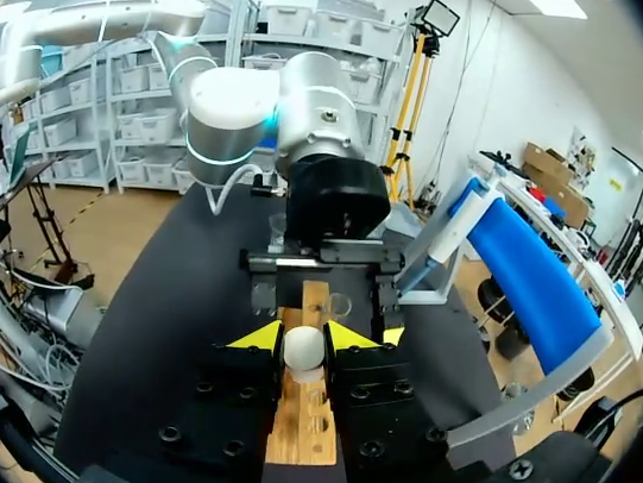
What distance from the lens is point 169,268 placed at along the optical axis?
16.38 inches

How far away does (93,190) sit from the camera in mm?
1779

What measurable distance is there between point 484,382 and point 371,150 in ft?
6.721

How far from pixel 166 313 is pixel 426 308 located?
471 mm

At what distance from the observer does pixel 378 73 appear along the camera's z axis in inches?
52.07

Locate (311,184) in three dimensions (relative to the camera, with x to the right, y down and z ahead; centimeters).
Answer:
(-0.6, -3.6, 15.8)

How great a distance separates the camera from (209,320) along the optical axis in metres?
0.355

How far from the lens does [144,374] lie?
25.1cm

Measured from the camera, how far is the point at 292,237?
208 millimetres

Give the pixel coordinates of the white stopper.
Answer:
[303,351]

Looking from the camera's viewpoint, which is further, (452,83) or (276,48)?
(452,83)

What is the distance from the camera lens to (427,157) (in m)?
2.342

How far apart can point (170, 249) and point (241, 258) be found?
1.180 feet

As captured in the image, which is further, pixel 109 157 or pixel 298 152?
pixel 109 157

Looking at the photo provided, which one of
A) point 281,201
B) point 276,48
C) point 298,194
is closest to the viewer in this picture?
point 298,194

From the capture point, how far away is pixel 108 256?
125.6cm

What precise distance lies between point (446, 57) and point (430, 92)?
0.427 metres

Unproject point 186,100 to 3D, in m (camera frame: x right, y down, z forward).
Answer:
(-0.209, -0.219, 0.304)
